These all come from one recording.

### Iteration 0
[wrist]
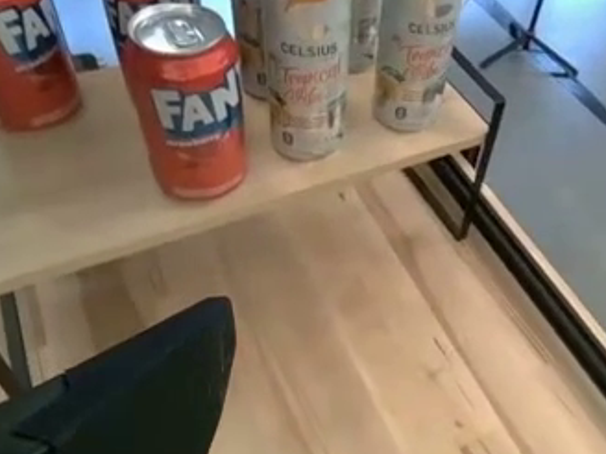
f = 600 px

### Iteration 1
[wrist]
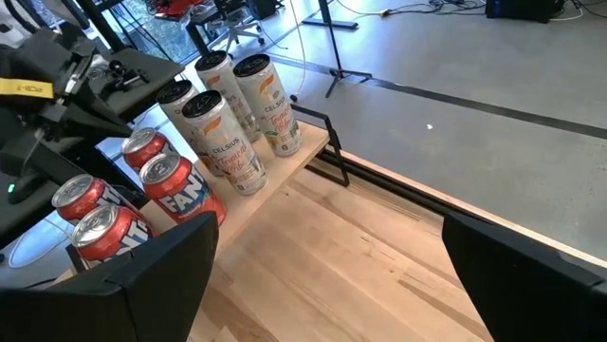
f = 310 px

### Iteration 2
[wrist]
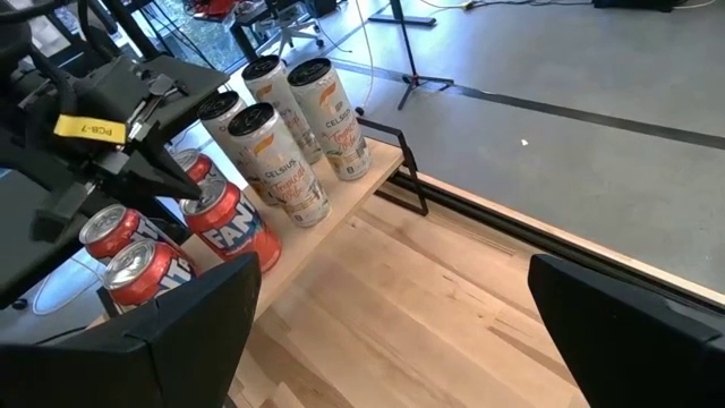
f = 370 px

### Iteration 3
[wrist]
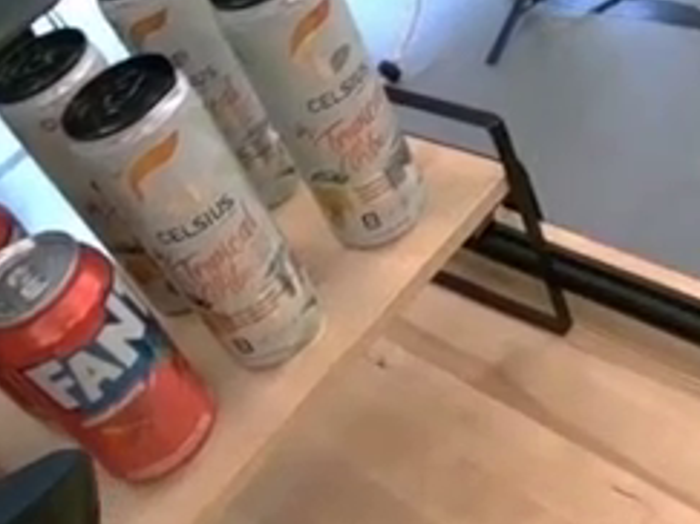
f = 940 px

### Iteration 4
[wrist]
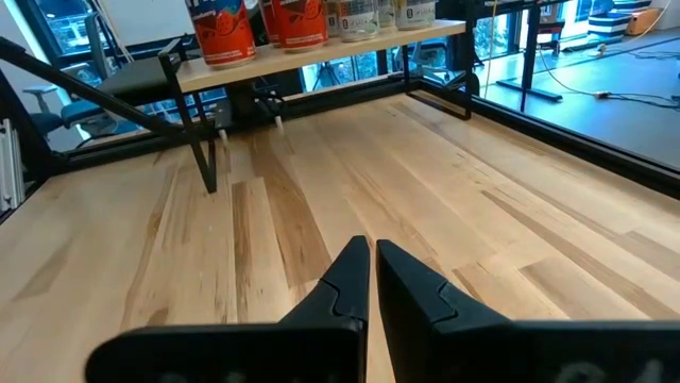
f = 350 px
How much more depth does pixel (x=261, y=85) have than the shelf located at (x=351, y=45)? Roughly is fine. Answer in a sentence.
Pixel (x=261, y=85) is 22 centimetres farther back.
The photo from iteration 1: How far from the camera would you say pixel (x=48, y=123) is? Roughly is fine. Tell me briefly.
33 centimetres or so.
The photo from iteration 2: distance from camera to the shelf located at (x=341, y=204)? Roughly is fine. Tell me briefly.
49 centimetres from the camera.
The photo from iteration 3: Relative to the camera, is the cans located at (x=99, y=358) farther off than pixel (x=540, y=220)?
Nope
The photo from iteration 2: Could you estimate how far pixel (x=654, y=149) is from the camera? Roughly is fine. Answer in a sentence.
The depth is 158 centimetres.
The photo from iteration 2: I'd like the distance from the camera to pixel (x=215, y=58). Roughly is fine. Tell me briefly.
306 centimetres or so.
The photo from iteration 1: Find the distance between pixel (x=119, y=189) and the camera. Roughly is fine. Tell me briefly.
54 centimetres, roughly.
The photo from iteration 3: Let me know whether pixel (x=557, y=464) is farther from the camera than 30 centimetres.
Yep
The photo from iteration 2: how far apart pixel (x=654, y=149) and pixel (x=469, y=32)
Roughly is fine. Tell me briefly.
Best guess: 165 centimetres.
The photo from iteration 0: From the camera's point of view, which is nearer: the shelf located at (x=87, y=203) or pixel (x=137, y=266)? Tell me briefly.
Looks like the shelf located at (x=87, y=203).
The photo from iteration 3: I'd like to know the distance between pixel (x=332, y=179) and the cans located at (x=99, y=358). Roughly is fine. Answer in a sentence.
I'd say 15 centimetres.
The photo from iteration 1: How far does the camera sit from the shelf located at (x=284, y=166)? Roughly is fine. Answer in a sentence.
That's 50 centimetres.
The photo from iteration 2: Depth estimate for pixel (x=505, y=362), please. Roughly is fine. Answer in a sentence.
Pixel (x=505, y=362) sits about 44 centimetres away.
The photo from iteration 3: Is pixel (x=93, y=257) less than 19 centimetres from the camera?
Nope
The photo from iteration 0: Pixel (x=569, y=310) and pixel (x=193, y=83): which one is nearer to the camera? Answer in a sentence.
Pixel (x=193, y=83) is nearer the lens.
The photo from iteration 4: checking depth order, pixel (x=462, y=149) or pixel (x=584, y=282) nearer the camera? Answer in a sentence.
Pixel (x=584, y=282) is nearer the lens.
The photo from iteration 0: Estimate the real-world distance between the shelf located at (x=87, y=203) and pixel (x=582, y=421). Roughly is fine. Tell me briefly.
Estimated: 42 centimetres.
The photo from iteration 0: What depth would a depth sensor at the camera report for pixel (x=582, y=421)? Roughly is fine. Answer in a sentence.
It's 47 centimetres away.
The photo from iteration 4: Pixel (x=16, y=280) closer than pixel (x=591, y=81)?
Yep
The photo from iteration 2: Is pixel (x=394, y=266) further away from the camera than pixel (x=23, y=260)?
Nope
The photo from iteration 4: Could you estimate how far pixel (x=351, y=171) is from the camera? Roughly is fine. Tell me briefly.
Looks like 46 centimetres.
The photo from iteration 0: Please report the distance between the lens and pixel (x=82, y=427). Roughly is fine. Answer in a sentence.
That's 7 centimetres.
